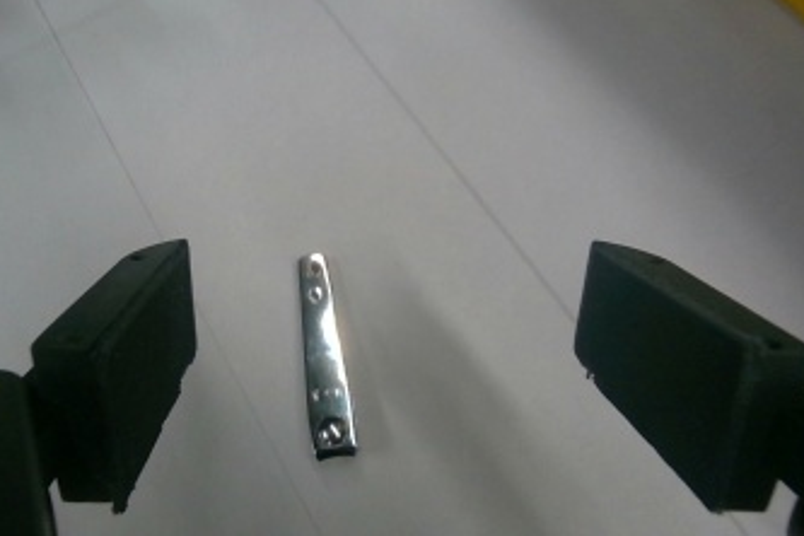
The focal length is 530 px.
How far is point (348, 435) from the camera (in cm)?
13.5
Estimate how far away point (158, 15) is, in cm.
19.9
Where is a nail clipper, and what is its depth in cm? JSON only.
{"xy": [327, 351], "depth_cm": 14.9}
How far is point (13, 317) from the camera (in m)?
0.163
